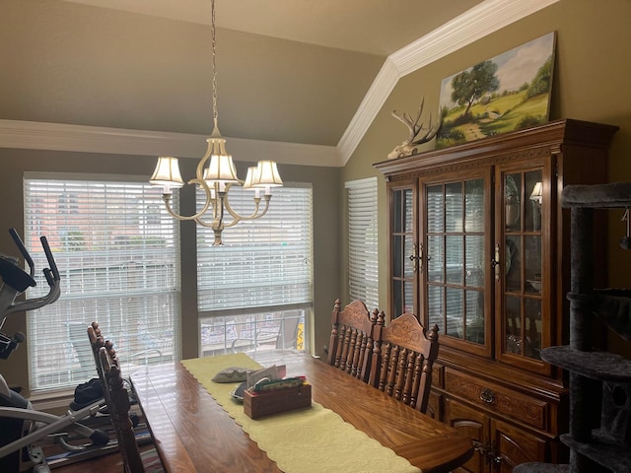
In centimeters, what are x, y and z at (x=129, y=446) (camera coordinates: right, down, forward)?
(-58, 65, 145)

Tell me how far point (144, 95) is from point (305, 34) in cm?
125

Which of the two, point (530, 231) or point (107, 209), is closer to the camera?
point (530, 231)

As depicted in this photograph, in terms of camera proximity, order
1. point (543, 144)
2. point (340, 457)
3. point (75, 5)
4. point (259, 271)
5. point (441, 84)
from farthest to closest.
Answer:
point (259, 271)
point (441, 84)
point (75, 5)
point (543, 144)
point (340, 457)

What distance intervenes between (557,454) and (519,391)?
298 mm

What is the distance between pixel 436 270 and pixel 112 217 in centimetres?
250

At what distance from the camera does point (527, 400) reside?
2.20 m

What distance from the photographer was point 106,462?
3125 mm

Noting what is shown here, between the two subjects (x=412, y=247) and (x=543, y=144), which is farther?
(x=412, y=247)

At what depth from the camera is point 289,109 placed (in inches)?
153

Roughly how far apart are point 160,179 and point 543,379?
6.51 ft

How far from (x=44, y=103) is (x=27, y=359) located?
1843 mm

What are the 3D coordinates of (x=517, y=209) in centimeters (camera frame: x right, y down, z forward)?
(100, -13, 233)

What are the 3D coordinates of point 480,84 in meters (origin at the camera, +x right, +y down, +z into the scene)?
(1.00, -0.92, 2.84)

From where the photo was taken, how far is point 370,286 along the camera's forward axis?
4.18 meters

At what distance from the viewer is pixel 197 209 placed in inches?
157

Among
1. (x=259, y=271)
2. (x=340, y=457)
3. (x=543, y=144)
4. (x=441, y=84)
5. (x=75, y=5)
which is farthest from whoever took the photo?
(x=259, y=271)

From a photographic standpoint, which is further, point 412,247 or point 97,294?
point 97,294

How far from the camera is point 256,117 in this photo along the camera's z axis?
12.7 feet

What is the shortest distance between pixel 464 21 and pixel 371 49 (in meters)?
0.74

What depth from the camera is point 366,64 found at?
3.64m

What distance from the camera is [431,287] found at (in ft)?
9.48

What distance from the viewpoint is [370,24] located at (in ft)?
9.91
